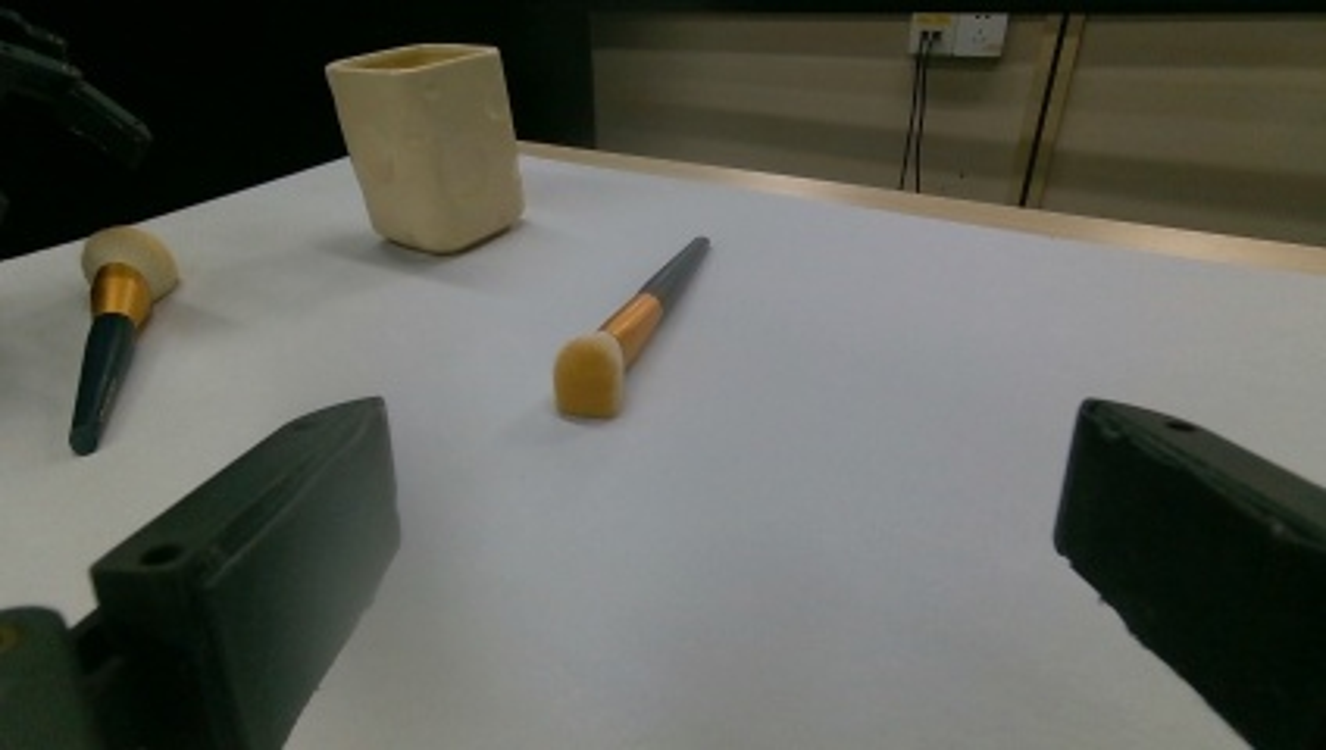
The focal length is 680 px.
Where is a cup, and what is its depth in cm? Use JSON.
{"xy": [420, 92], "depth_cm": 36.3}
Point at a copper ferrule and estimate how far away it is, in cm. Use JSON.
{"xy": [123, 292], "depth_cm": 35.3}
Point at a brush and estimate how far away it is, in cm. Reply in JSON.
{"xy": [595, 357], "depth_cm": 26.4}
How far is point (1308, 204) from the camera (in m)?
1.161
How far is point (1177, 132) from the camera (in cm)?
119.9
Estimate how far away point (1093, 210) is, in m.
1.328
